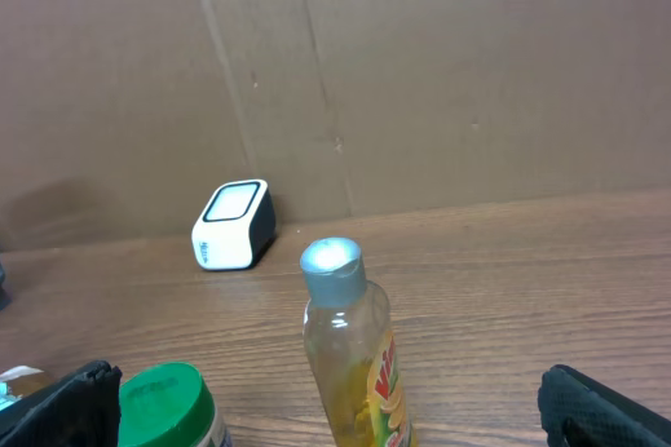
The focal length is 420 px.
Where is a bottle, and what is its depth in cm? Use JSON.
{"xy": [348, 333], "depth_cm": 21.0}
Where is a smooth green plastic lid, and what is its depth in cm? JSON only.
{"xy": [167, 405], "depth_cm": 25.1}
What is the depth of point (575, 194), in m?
0.573
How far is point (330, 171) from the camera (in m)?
0.639
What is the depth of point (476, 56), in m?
0.526
